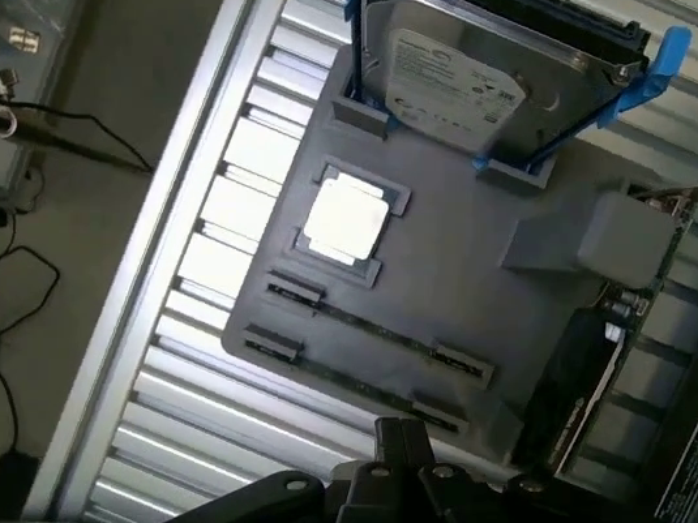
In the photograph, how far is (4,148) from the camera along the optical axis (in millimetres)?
1051

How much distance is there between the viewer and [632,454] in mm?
320

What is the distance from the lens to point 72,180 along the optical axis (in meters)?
1.19

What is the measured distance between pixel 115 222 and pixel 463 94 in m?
1.11

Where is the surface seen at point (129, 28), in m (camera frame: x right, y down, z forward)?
(-0.478, -0.510, 1.142)

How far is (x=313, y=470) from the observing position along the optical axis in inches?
12.90

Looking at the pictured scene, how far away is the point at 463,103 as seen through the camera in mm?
241

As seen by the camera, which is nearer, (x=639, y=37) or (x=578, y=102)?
(x=639, y=37)

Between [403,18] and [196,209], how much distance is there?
0.19m

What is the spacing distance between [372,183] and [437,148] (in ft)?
0.16

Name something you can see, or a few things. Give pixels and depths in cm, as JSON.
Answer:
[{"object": "ram", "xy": [382, 334], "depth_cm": 31.7}]

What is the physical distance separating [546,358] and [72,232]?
1164mm

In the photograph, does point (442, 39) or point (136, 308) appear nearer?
point (442, 39)

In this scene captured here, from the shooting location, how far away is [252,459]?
1.082 ft

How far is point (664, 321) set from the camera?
318 millimetres

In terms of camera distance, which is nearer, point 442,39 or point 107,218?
point 442,39

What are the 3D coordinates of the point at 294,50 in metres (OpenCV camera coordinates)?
(-0.034, -0.133, 0.329)

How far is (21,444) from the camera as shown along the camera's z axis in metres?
1.20
